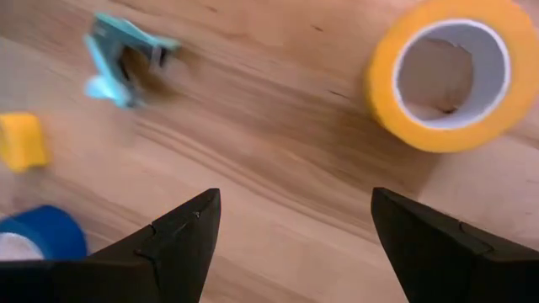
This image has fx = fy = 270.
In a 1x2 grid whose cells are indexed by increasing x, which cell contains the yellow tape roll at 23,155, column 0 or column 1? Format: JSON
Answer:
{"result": "column 0"}
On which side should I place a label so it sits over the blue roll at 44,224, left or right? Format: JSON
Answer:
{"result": "left"}
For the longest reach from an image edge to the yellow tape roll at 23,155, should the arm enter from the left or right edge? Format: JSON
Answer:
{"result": "right"}
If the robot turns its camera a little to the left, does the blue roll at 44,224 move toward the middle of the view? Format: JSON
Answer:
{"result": "yes"}
